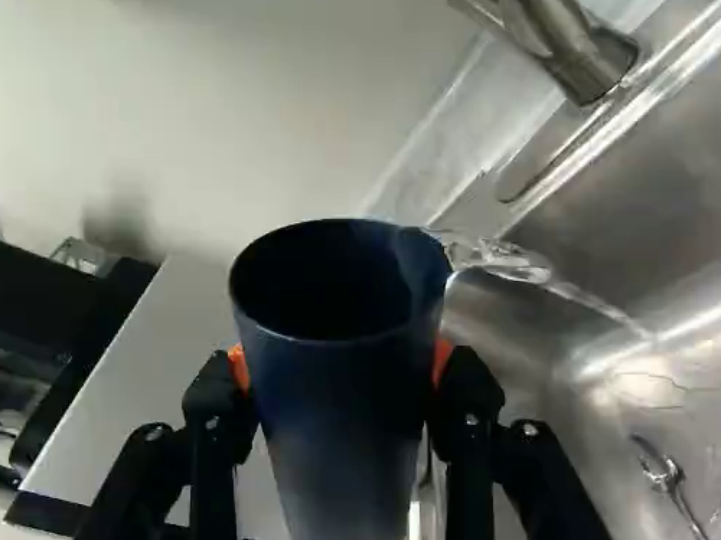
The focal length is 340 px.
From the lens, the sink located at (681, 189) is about 29.6cm away.
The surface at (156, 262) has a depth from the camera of 66.4cm.
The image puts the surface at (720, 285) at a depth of 33.2cm.
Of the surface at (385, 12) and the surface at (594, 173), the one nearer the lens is the surface at (594, 173).
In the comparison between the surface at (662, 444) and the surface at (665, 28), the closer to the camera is the surface at (665, 28).
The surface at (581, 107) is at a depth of 30.5cm.
